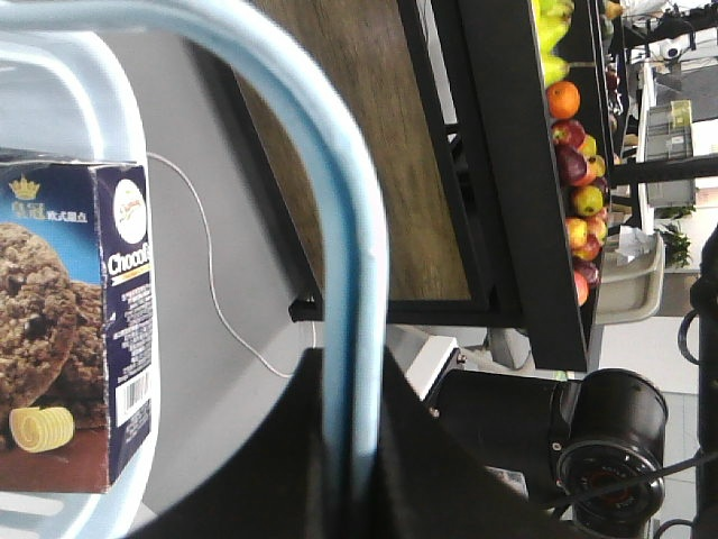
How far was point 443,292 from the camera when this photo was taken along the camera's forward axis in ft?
4.306

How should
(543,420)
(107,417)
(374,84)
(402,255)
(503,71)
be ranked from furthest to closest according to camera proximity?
1. (402,255)
2. (374,84)
3. (503,71)
4. (543,420)
5. (107,417)

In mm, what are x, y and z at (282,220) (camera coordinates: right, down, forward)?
(-178, -67, 1535)

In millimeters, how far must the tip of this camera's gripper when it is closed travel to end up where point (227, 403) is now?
1303

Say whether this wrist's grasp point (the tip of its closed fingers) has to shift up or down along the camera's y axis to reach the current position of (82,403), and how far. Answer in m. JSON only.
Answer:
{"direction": "down", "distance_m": 0.029}

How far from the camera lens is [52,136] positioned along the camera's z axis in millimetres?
208

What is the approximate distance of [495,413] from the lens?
0.410 metres

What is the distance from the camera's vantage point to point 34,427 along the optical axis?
0.222 m

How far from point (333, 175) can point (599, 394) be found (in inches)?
14.42

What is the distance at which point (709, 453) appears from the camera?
317 millimetres

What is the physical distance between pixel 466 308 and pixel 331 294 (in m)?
1.243

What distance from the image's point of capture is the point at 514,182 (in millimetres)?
1015

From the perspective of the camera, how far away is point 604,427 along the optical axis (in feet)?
1.183

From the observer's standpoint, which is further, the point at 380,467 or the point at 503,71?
the point at 503,71

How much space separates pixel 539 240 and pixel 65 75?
96.7 cm

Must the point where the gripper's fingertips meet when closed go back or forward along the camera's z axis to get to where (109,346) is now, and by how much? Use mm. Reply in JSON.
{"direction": "forward", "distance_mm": 75}

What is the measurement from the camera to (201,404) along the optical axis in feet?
4.163

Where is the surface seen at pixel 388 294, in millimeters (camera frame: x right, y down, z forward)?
(108, 128, 1411)

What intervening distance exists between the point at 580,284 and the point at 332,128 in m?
1.187

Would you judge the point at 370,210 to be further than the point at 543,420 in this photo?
No

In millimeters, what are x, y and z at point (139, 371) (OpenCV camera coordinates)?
(-80, 49, 216)

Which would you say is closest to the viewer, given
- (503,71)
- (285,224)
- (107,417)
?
(107,417)

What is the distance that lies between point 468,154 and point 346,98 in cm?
27.9

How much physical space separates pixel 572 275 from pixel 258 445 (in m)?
1.083

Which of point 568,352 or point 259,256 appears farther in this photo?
point 259,256

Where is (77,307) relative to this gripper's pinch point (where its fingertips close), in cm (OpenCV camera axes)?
(-9.6, -0.8, 7.8)

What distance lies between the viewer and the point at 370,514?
3.45 inches
